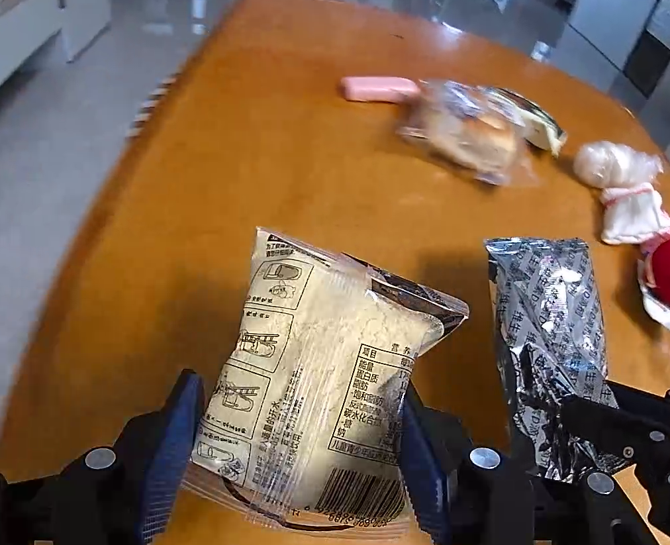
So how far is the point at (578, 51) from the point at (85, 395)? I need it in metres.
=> 3.905
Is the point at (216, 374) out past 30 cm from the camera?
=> no
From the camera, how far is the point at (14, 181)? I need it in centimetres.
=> 71.0
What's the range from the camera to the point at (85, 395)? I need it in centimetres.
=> 14.7
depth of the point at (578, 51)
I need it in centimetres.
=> 267.8
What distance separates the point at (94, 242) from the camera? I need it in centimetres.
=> 19.4
